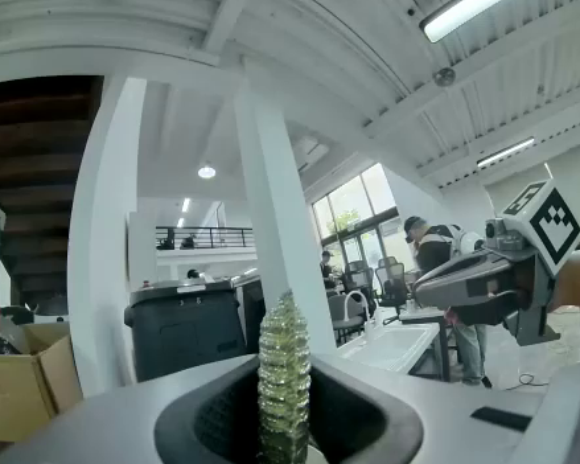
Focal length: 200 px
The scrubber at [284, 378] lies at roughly 75 millimeters from the camera.
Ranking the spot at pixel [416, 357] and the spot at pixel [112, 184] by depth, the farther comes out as the spot at pixel [112, 184].
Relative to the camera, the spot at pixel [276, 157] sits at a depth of 1098 millimeters.
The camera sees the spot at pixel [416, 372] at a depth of 1461 millimeters.
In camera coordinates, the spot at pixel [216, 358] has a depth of 812 millimeters.
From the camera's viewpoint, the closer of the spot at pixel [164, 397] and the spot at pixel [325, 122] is the spot at pixel [164, 397].
